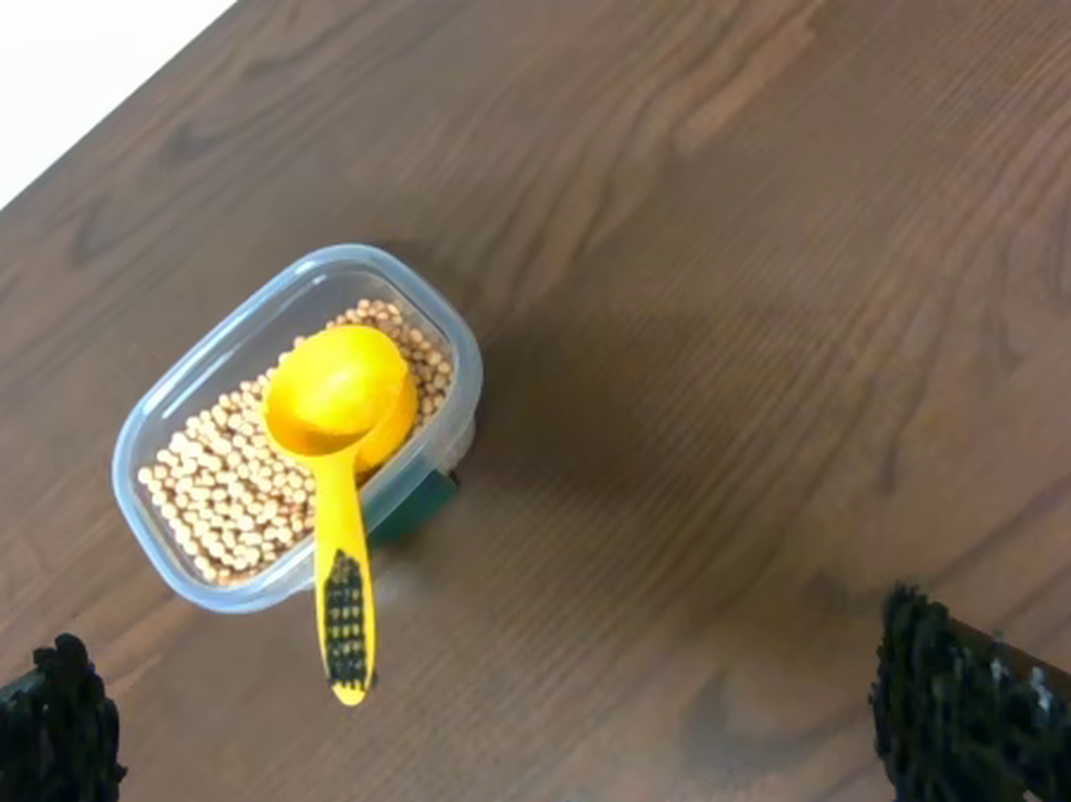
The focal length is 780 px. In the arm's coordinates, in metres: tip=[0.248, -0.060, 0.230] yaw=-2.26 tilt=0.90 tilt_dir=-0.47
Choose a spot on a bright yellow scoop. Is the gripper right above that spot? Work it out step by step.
Bright yellow scoop: pixel (341, 396)
Where the gripper would land: (632, 762)
Offset right in the picture ≈ -0.106 m
Offset up in the picture ≈ 0.145 m
Picture right, in the arm's axes = (cos(yaw), sin(yaw)) = (cos(-2.26), sin(-2.26)) = (-0.636, -0.772)
Picture up, in the arm's axes = (-sin(yaw), cos(yaw)) = (0.772, -0.636)
Move = offset right · picture right + offset up · picture up = -0.106 · (-0.636, -0.772) + 0.145 · (0.772, -0.636) = (0.179, -0.010) m
Goal = tip + move = (0.248, -0.060) + (0.179, -0.010) = (0.427, -0.070) m
Length of the move = √(0.179² + (-0.010)²) = 0.179 m
Lined up (within 0.02 m)? 0.179 ≥ 0.02, so no
